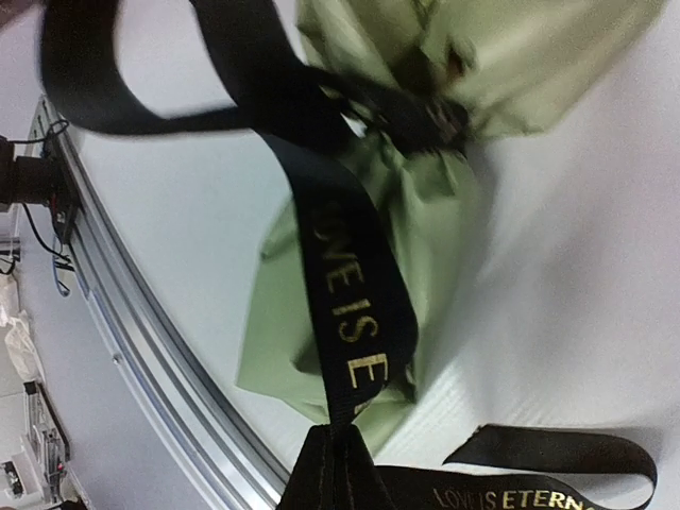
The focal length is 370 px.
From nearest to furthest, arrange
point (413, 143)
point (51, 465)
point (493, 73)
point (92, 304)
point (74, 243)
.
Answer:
point (493, 73) < point (413, 143) < point (92, 304) < point (74, 243) < point (51, 465)

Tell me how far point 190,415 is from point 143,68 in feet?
1.08

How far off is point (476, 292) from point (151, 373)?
267 millimetres

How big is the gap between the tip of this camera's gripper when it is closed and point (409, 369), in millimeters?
40

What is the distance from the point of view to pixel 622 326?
0.405 feet

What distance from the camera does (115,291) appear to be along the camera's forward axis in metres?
0.31

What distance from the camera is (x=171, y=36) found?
11.09 inches

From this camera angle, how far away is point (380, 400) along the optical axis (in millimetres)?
132

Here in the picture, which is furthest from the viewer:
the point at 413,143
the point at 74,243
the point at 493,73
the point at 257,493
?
the point at 74,243

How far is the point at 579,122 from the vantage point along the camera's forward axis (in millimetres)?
130

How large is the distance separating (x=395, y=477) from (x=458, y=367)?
72mm

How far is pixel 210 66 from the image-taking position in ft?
0.82

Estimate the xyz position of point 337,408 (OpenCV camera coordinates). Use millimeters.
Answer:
(1, 37, 83)

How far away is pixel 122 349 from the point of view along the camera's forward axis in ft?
0.99

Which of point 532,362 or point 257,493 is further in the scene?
point 257,493

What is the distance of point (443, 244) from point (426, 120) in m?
0.04

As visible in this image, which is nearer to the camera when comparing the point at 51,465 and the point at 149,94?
the point at 149,94

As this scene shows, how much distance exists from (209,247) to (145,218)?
0.10 metres

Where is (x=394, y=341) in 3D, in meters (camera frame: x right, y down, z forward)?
(0.016, 0.022, 0.090)

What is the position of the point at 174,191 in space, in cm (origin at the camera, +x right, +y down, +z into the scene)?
(-12.5, -5.1, 27.0)

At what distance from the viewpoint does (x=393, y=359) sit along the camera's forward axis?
3.46 inches

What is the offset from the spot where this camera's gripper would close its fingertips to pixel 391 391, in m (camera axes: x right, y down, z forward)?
(0.020, 0.000, 0.035)

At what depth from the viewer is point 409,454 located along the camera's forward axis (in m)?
0.18

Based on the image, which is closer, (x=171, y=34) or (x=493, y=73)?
(x=493, y=73)

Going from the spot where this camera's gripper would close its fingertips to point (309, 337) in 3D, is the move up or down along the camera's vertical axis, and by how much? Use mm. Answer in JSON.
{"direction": "up", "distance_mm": 23}

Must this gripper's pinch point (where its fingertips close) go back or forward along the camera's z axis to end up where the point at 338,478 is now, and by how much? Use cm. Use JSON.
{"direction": "back", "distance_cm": 2.8}

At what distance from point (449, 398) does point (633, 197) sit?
5.05 inches
